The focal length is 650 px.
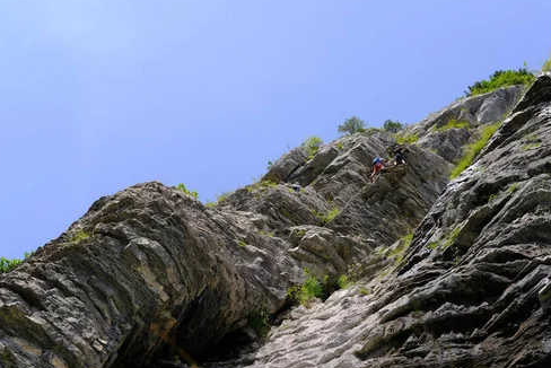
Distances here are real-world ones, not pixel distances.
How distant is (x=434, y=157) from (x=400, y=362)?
20.7 metres

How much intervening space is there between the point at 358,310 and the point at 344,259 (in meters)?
7.98

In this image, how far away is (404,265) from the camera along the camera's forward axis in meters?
15.6

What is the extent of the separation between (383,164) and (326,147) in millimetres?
5112

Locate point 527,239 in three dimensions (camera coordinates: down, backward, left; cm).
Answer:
(98, -1139, -442)

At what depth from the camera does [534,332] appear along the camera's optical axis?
9.29m

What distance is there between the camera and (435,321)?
11.2m

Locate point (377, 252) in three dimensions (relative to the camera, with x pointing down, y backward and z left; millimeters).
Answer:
(2321, -22130, -3471)

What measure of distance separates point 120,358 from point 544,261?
993 centimetres

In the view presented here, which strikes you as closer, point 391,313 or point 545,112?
point 391,313

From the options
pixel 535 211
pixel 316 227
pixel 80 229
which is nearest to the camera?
pixel 535 211

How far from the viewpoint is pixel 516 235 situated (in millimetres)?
11568

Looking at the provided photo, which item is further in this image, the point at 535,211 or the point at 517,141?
the point at 517,141

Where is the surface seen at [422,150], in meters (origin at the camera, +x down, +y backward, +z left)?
(-1.56, -30.53, -6.91)

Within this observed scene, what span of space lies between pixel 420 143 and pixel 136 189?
800 inches

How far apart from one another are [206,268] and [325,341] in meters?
4.03

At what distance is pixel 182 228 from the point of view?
56.8 feet

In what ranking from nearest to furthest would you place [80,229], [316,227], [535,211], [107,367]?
1. [535,211]
2. [107,367]
3. [80,229]
4. [316,227]

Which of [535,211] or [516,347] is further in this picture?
[535,211]

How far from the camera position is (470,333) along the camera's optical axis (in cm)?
1054

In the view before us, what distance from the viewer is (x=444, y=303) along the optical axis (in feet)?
37.9

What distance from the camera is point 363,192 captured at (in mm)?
27281

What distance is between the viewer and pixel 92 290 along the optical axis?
1510 centimetres
